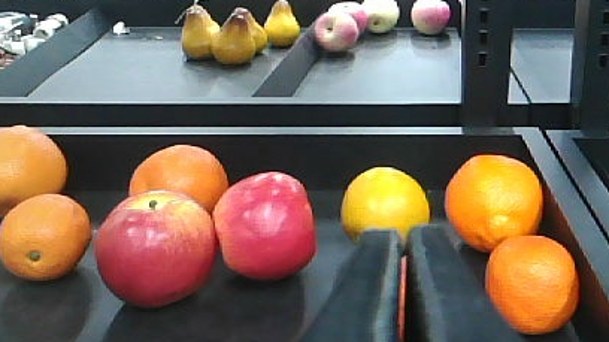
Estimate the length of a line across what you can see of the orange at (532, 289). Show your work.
True size ≈ 7.2 cm
Edges: (532, 236), (532, 333)
Size in pixels = 333 − 236 = 97 px
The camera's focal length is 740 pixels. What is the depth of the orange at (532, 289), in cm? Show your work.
Depth = focal length × true size / size in pixels = 740 × 7.2 / 97 = 54.9 cm
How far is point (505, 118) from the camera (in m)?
0.86
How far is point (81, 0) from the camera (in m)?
1.54
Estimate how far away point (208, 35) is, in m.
1.32
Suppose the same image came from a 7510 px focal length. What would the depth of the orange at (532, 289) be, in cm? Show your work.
Depth = focal length × true size / size in pixels = 7510 × 7.2 / 97 = 557.4 cm
